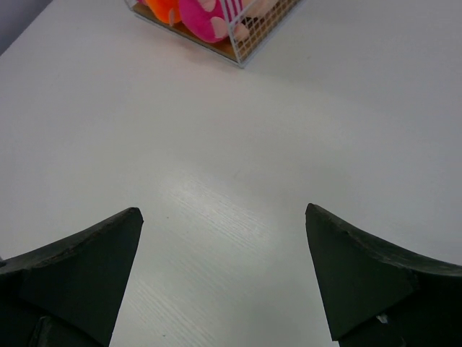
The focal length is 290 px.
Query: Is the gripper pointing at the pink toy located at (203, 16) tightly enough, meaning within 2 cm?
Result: no
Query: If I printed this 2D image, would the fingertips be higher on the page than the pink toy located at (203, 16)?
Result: No.
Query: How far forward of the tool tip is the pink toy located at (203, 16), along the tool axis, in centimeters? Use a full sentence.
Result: Projected onto the approach axis, the distance from the fingertips to the pink toy located at (203, 16) comes to 33.7 cm.
